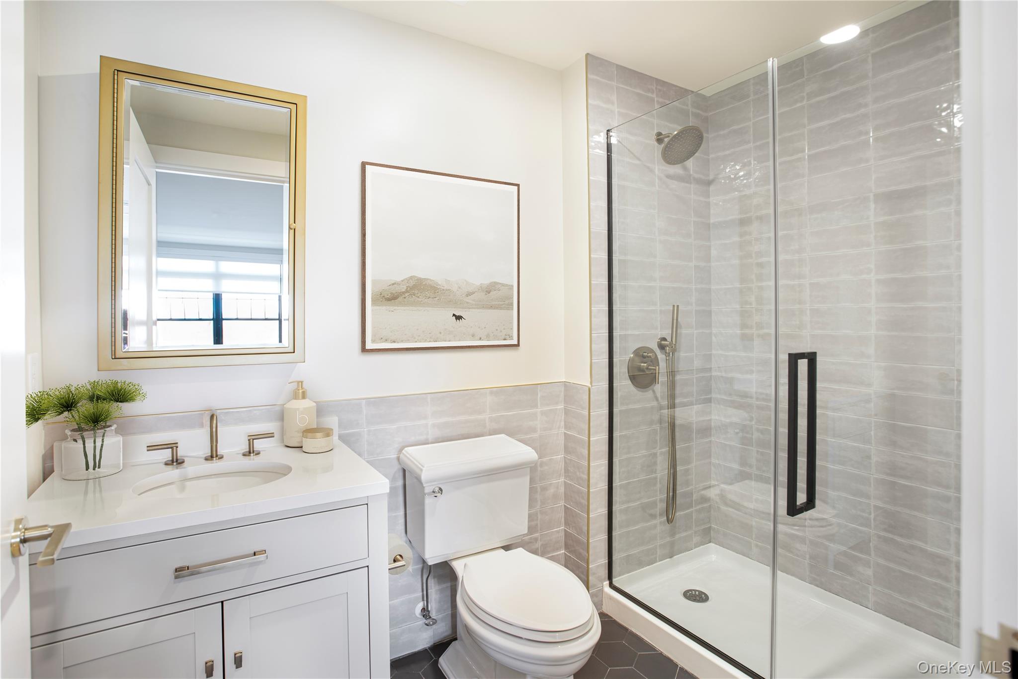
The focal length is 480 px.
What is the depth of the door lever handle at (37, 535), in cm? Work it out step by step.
Endpoints: (9, 534), (68, 534)
Physical size ≈ 9.6 cm
Apparent size = 68 - 9 = 59 px
Depth = focal length * physical size / apparent size = 480 * 9.6 / 59 = 78.1 cm
